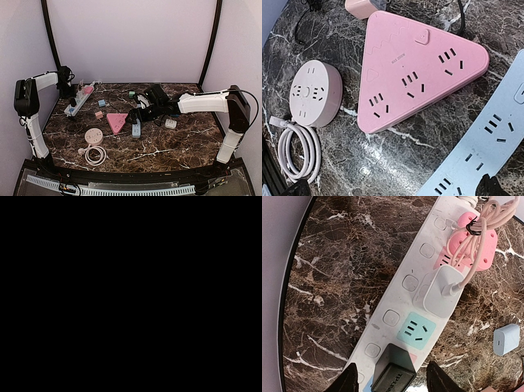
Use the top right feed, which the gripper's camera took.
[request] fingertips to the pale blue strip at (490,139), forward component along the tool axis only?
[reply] That'd be 5.4 centimeters.
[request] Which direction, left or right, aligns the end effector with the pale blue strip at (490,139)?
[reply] Right, as far as I can tell.
